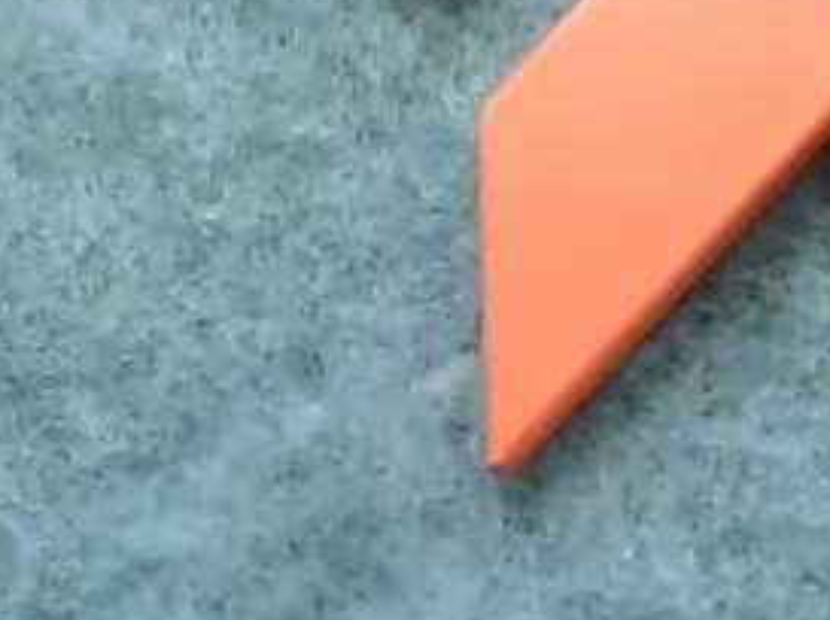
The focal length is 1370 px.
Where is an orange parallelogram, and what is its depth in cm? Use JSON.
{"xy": [700, 74], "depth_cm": 12.6}
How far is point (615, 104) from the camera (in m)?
0.127
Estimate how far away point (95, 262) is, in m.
0.143
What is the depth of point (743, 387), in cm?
13.4
